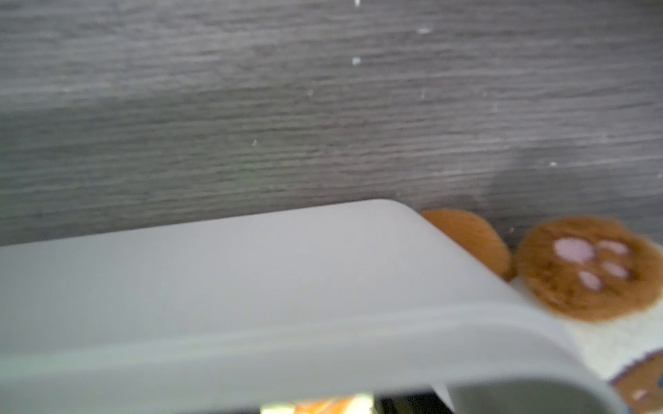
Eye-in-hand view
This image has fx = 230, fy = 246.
How big a vertical shift, in the end effector's frame, aims the gripper at the plush toy at pixel [585, 269] in metres? Answer: 0.048 m up.
Estimate the left/right move needed to align the gripper with the plush toy at pixel [585, 269]. Give it in metres. Answer: 0.067 m to the right.
